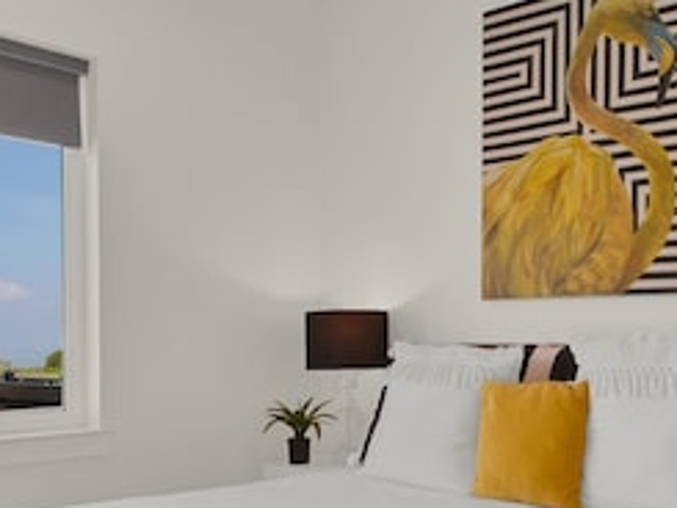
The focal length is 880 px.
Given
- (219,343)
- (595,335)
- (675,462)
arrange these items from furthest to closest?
(219,343)
(595,335)
(675,462)

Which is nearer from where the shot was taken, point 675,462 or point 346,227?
point 675,462

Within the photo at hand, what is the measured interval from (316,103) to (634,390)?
2.47m

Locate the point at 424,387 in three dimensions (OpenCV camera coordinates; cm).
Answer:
(31, 48, 307)

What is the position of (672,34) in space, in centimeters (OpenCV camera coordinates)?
(121, -78, 320)

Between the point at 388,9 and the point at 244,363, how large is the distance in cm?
178

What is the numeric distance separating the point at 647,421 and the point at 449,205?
1.66 metres

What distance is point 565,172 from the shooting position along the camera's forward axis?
11.4 feet

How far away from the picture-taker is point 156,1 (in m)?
3.90

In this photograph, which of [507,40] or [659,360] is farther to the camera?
[507,40]

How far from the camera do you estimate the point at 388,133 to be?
13.8 ft

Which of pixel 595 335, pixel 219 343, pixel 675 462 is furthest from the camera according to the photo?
pixel 219 343

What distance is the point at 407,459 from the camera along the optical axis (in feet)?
9.63

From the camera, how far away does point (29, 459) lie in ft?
10.9

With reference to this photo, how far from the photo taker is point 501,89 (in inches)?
147

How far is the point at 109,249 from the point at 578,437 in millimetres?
2039

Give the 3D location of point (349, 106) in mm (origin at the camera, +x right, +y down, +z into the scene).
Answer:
(69, -701, 4406)

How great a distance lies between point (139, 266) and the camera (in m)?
3.74

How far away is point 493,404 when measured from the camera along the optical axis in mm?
2765

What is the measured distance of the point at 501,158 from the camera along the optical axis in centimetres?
369

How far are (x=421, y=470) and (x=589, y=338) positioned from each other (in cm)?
91

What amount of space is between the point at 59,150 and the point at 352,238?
4.50ft

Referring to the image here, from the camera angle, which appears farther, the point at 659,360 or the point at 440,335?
the point at 440,335
